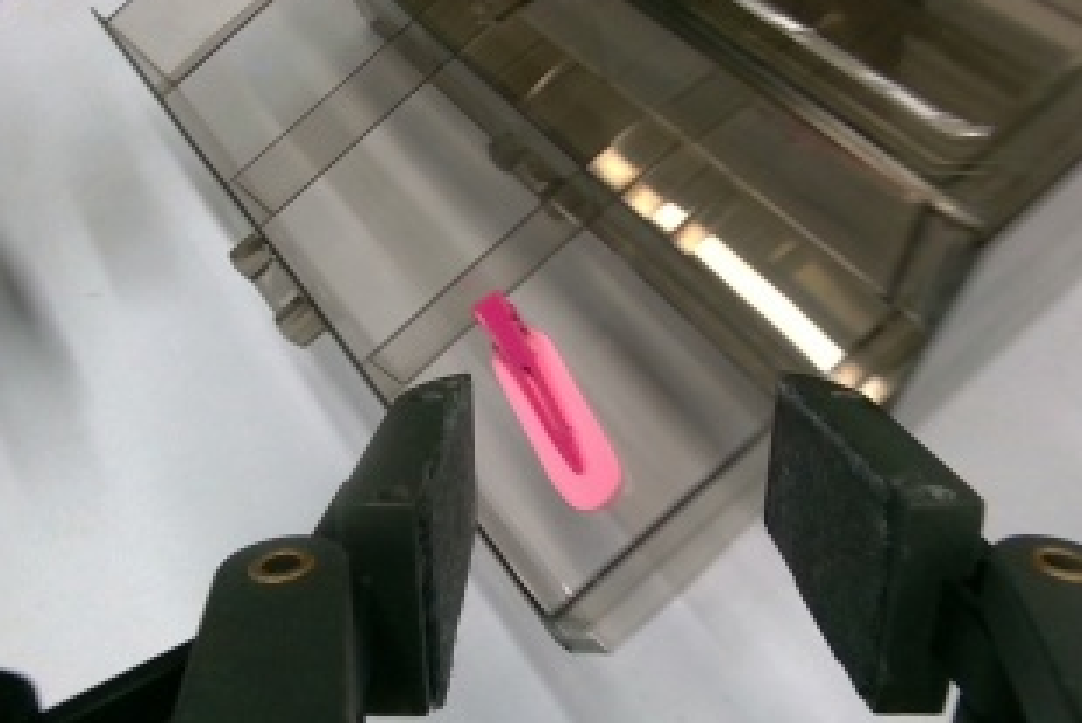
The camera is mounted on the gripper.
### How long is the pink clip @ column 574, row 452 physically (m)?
0.053 metres

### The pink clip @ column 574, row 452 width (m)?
0.014 metres

